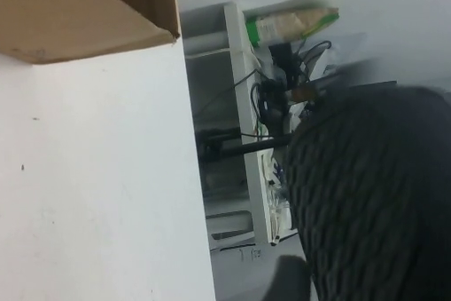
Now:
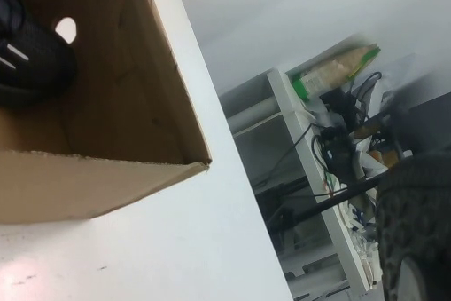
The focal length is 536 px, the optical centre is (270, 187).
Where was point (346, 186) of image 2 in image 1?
[273, 138]
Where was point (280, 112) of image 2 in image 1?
[228, 48]
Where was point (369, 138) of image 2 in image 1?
[303, 104]
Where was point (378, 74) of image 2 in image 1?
[328, 43]
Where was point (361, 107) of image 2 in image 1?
[304, 71]
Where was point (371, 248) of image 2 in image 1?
[282, 205]
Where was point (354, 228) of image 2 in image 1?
[271, 182]
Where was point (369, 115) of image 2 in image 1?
[310, 80]
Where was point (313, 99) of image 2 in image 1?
[262, 47]
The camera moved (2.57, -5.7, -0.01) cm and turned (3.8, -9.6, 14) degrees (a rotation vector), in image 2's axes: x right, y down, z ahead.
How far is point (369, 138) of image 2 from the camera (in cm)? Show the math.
Same point in image 1: (303, 104)
Lens distortion: small
With the camera's turn undone = (303, 104) rotated by (-3.8, 9.6, -14) degrees = (376, 122)
Parallax in y = 122 − 138 = -16 px
Pixels from centre = 122 − 187 = -65 px
Depth = (focal length × move down − pixels from centre × move ahead) ÷ parallax = (536 × (-5.7) − (-65) × (-0.01)) ÷ (-16) = (-3055.2 − 0.65) ÷ (-16) = -3055.85 ÷ (-16) = 191.0 cm
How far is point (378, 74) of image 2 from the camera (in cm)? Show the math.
Same point in image 1: (328, 43)
Lens distortion: small
With the camera's turn undone = (328, 43) rotated by (-3.8, 9.6, -14) degrees = (386, 56)
Parallax in y = 56 − 74 = -18 px
Pixels from centre = 56 − 187 = -131 px
Depth = (focal length × move down − pixels from centre × move ahead) ÷ parallax = (536 × (-5.7) − (-131) × (-0.01)) ÷ (-18) = (-3055.2 − 1.31) ÷ (-18) = -3056.51 ÷ (-18) = 169.8 cm
